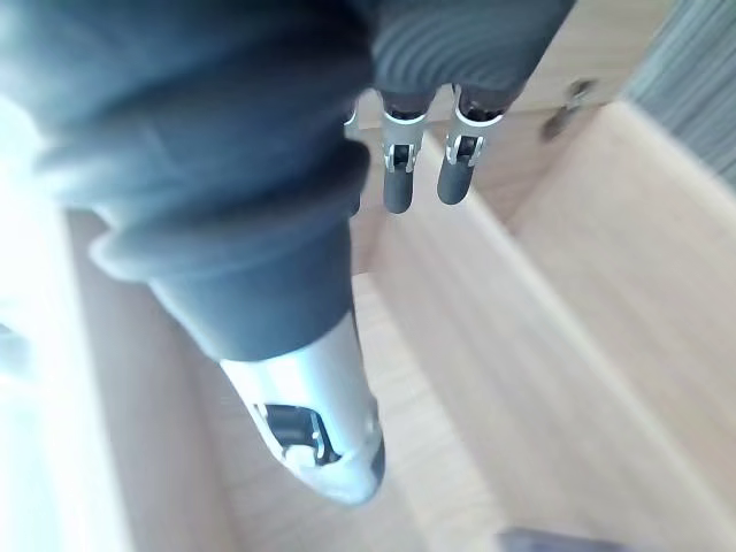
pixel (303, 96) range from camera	5.2 cm.
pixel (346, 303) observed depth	8.6 cm.
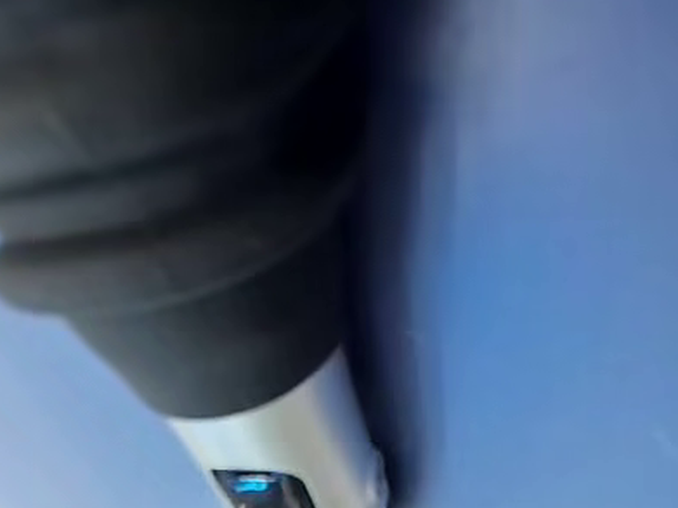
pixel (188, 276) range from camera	6.9 cm.
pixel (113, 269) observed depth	6.9 cm.
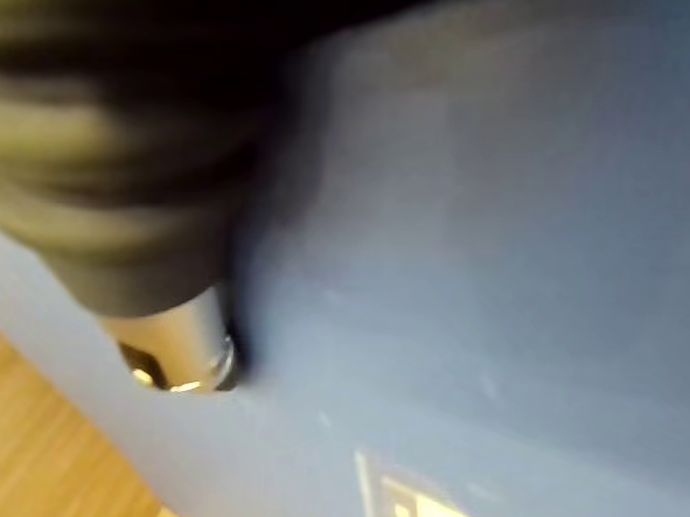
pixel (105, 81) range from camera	4.8 cm.
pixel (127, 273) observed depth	6.8 cm.
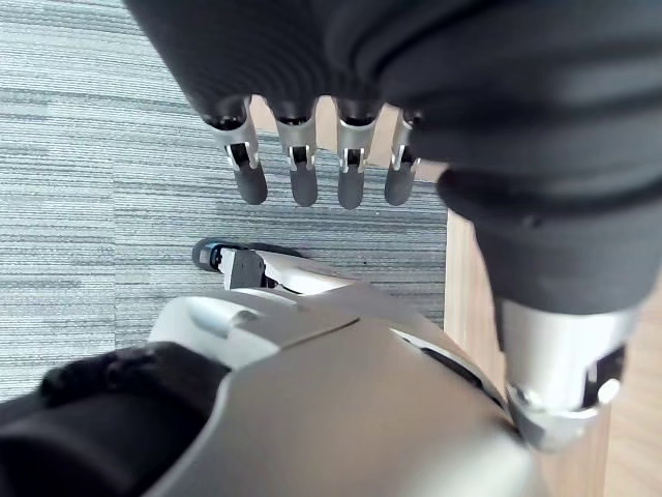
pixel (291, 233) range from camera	56.1 cm.
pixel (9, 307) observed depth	46.7 cm.
